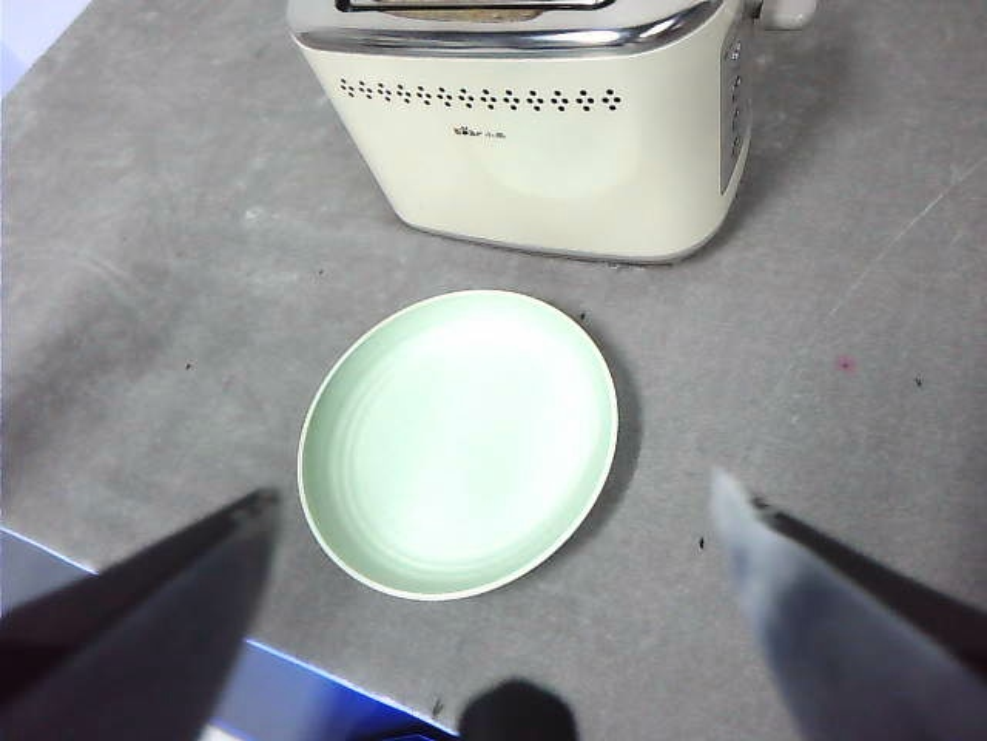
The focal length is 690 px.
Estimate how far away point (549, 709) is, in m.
0.352
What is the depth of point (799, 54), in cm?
52.3
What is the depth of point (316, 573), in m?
0.419
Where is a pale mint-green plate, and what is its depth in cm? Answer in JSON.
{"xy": [457, 446], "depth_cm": 43.4}
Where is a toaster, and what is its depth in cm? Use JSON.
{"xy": [566, 127], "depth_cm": 36.4}
